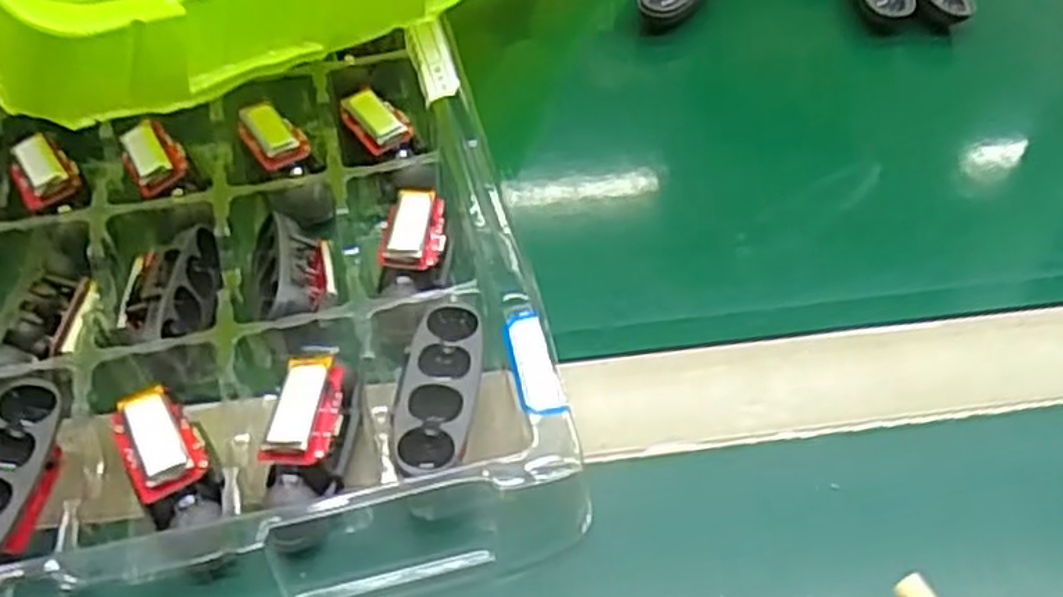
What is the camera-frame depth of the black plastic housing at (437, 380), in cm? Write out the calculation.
Opposite edges: (452, 303), (421, 476)
Actual size across the view ≈ 5.6 cm
Size in pixels = √((452 - 421)² + (476 - 303)²) = 176 px
Focal length ≈ 920 px
Depth = focal length · actual size / size in pixels = 920 · 5.6 / 176 = 29.3 cm
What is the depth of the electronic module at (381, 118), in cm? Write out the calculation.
Opposite edges: (353, 93), (403, 150)
Actual size across the view ≈ 3.1 cm
Size in pixels = √((403 - 353)² + (150 - 93)²) = 76 px
Depth = focal length · actual size / size in pixels = 920 · 3.1 / 76 = 37.5 cm
